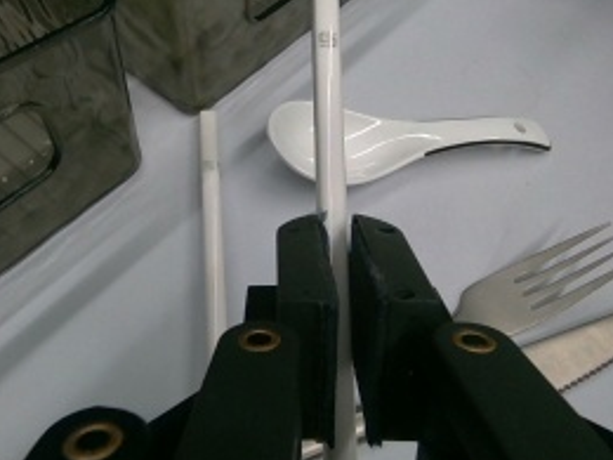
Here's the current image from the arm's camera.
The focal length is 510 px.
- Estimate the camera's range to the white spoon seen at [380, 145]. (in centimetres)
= 22.2
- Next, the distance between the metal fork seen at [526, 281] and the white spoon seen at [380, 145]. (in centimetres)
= 8.1
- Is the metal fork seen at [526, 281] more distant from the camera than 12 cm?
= Yes
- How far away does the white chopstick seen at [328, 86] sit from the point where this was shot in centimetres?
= 12.1
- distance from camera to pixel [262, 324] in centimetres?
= 7.3
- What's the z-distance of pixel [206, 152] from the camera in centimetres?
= 21.7
